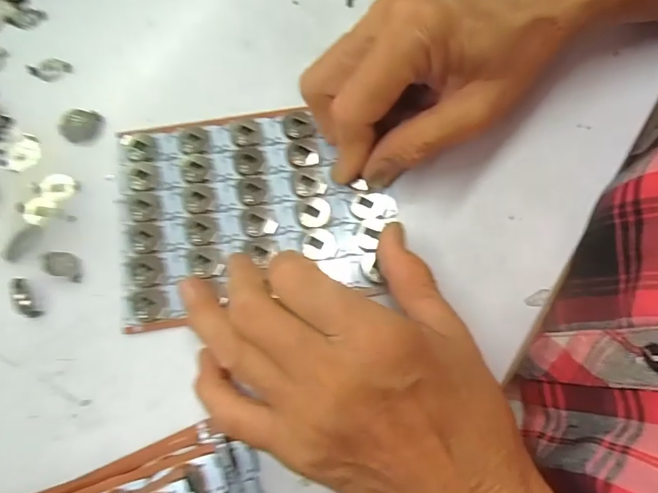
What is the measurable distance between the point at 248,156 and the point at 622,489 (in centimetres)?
22.8

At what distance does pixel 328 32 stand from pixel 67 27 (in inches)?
6.53

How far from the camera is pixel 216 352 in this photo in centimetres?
20.1

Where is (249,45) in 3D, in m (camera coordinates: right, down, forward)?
(-0.050, -0.126, 0.287)

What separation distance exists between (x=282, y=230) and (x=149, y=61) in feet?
0.463

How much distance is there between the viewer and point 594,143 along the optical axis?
26.2 cm

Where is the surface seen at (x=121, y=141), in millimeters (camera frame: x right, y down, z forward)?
(-119, -60, 263)

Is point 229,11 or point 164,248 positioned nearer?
point 164,248

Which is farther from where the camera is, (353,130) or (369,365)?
(353,130)

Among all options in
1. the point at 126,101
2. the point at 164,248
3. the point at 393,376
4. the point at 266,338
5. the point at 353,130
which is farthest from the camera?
the point at 126,101

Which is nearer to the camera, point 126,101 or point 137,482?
point 137,482

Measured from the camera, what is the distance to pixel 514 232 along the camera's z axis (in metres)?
0.250

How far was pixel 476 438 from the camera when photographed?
178 mm

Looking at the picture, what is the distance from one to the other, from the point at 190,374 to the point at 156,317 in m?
0.034

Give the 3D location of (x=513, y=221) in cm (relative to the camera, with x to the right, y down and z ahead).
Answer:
(10.1, -1.4, 25.1)

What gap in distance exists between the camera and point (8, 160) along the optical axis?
26.4cm

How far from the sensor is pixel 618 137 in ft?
0.864

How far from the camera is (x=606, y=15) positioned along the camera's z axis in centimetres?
22.7

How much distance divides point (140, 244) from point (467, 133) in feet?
0.579

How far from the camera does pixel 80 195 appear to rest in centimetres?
25.8

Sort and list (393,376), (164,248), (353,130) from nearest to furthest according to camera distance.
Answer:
(393,376), (353,130), (164,248)

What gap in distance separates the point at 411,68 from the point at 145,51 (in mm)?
180

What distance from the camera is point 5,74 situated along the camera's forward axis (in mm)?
279
